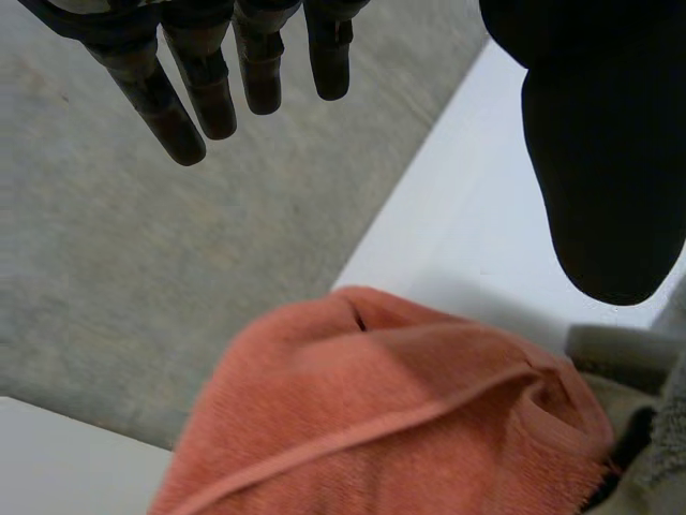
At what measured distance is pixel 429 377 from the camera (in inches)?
8.02

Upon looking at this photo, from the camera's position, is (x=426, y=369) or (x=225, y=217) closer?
(x=426, y=369)

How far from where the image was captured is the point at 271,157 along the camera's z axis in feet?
1.72

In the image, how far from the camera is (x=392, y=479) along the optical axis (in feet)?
0.62

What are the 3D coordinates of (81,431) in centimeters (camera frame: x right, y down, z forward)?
(-31.4, 20.5, 49.9)

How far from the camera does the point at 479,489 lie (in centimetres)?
17.6

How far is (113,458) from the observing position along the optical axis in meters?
0.50

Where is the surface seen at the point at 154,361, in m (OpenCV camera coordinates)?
(-0.241, 0.127, 0.533)

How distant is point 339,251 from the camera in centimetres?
58.4

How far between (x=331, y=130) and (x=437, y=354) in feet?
1.31

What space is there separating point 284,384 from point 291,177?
0.37 meters

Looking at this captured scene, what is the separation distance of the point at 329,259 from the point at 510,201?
25.7 centimetres

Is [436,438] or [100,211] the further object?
[100,211]

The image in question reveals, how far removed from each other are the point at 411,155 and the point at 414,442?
0.46 metres

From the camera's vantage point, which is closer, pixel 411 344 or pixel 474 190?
pixel 411 344

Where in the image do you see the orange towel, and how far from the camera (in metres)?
(375,420), 0.190 metres

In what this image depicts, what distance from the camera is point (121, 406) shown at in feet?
1.75

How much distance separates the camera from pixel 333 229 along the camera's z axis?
0.57m
